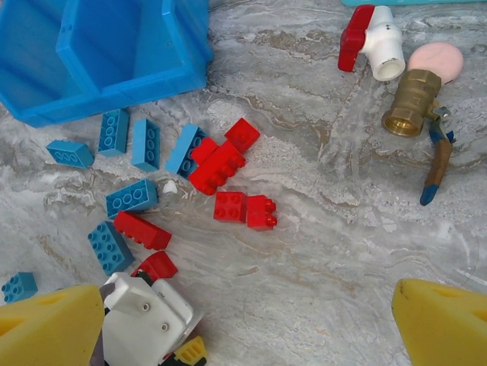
From the wrist camera's view, which side of the brass fitting faces away from the gripper: left or right? right
If your eyes travel down the frame, which of the brass fitting or the red handle is the final one they meet? the brass fitting
